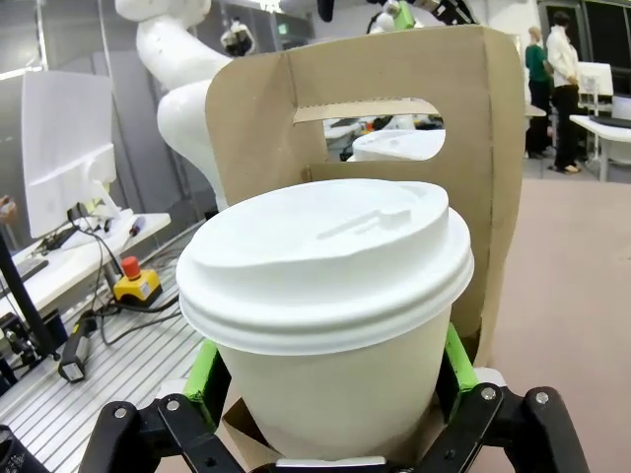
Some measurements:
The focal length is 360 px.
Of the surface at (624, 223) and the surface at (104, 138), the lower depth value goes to the surface at (624, 223).
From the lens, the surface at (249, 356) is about 0.081 m away.
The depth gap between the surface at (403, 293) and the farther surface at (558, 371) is 0.145 m.
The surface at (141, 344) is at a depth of 0.591 m.
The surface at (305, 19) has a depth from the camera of 5.532 m.
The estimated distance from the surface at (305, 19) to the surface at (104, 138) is 5.838 m.
